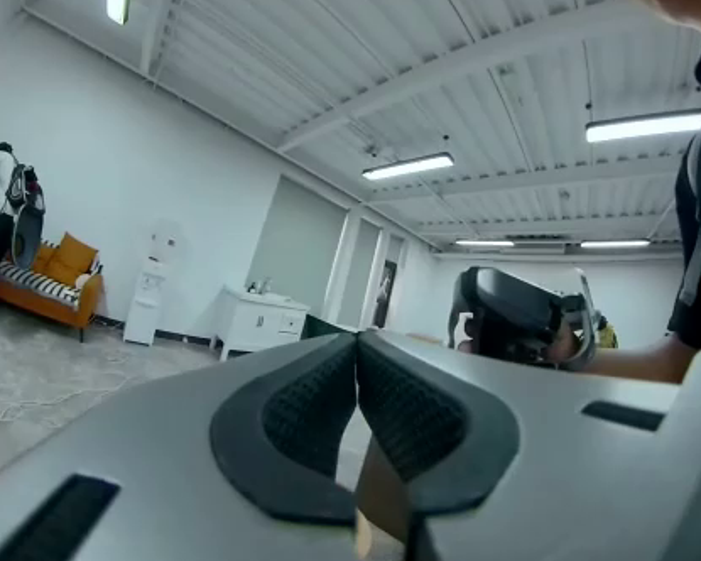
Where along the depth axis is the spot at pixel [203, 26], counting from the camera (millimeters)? 1307
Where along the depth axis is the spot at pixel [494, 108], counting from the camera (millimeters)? 1758
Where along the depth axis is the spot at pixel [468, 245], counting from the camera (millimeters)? 5072
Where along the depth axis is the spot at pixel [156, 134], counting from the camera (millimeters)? 2181
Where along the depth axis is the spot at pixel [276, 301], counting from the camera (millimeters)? 3143
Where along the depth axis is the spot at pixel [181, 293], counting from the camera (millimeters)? 2782
